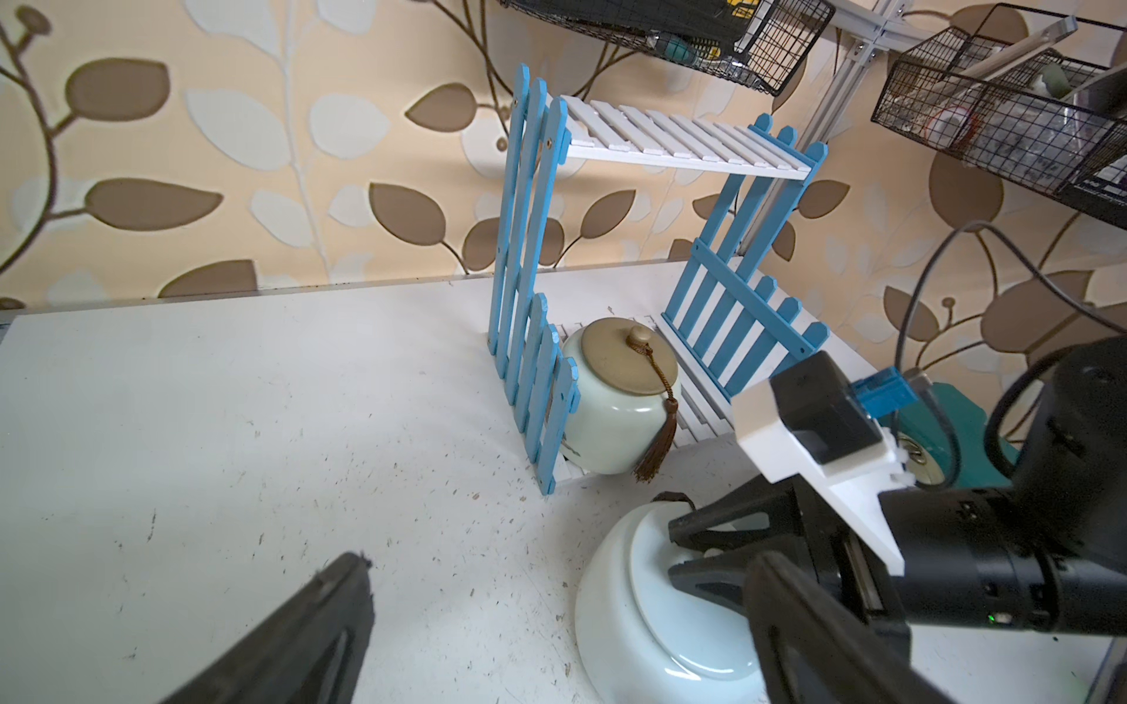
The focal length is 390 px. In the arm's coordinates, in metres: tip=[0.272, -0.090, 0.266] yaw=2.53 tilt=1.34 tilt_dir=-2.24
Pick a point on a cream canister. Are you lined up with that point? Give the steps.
Cream canister: pixel (614, 419)
Going straight down, the gripper lands: below the picture
Offset right in the picture: about 0.084 m
Offset up in the picture: about 0.188 m
Picture right, in the arm's axes = (cos(yaw), sin(yaw)) = (cos(2.53), sin(2.53)) = (-0.819, 0.574)
Picture up, in the arm's axes = (-sin(yaw), cos(yaw)) = (-0.574, -0.819)
Move = offset right * picture right + offset up * picture up = 0.084 * (-0.819, 0.574) + 0.188 * (-0.574, -0.819) = (-0.177, -0.106) m
New position = tip + move = (0.272, -0.090) + (-0.177, -0.106) = (0.095, -0.196) m
Distance to move = sqrt((-0.177)^2 + (-0.106)^2) = 0.206 m
Lined up (within 0.02 m)? 0.206 >= 0.02, so no
